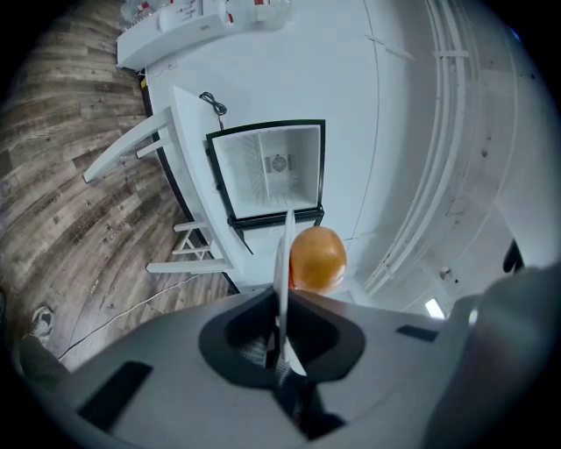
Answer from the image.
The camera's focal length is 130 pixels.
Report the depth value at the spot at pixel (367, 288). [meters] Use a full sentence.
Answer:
Seen from the camera, the spot at pixel (367, 288) lies at a depth of 2.42 meters.
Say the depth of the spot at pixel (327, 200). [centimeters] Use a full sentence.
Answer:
The estimated depth of the spot at pixel (327, 200) from the camera is 145 centimeters.
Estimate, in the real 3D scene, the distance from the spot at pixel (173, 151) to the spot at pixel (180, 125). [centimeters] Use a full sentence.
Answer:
Measured point to point, the spot at pixel (173, 151) and the spot at pixel (180, 125) are 91 centimeters apart.
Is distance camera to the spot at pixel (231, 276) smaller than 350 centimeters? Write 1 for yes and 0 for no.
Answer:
1
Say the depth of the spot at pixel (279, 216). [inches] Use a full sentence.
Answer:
The estimated depth of the spot at pixel (279, 216) from the camera is 25 inches.
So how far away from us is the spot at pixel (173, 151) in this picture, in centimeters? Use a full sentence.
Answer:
From the viewpoint of this photo, the spot at pixel (173, 151) is 86 centimeters away.
